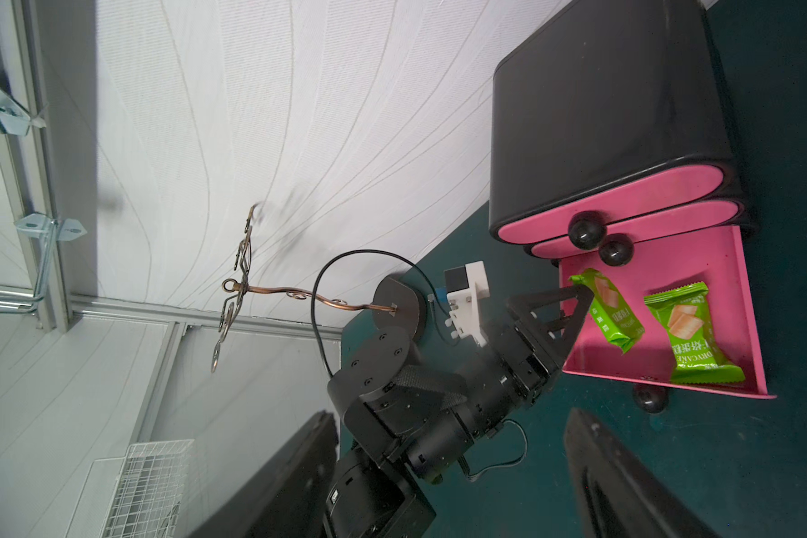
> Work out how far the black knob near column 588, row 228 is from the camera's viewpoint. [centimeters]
25.3
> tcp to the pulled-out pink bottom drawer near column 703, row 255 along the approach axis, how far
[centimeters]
21.9
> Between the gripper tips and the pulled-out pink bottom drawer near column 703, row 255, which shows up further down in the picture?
the gripper tips
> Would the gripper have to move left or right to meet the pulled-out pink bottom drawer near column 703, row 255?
right
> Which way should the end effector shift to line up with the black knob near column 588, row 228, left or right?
right
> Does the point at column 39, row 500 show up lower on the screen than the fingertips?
yes
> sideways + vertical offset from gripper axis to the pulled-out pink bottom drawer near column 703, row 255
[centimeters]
right by 26.2 and down by 4.8
